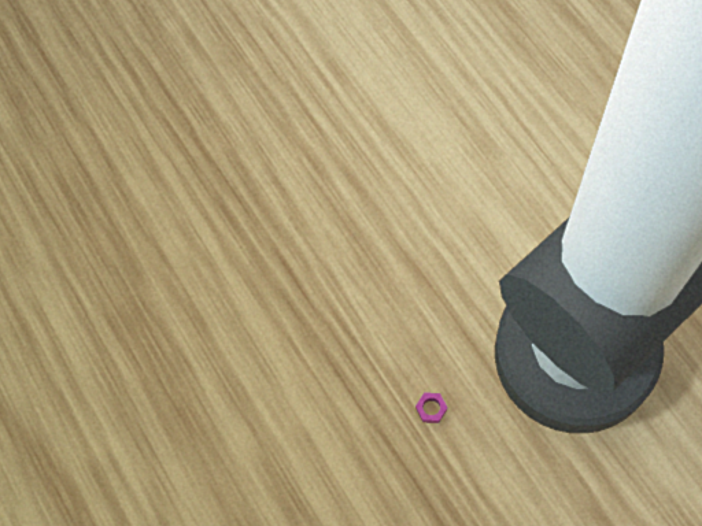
### Estimate the distance between the camera and the nut @ (427, 399). Answer in cm. A rough figure will do.
64cm.

### nearer the camera? pixel (536, 352) or pixel (174, 11)
Pixel (536, 352).

### Tell me which of pixel (503, 391) and pixel (691, 296) sits nearer to the lens.
Pixel (691, 296).

### Quick one: depth of pixel (165, 439), in cm? A rough figure will do.
66cm.

### Along the viewing direction, how far away is pixel (579, 285), in cm? A rough figure will do.
47cm.

### Estimate depth: pixel (119, 500). Answer in cm. A rough figure will do.
64cm.

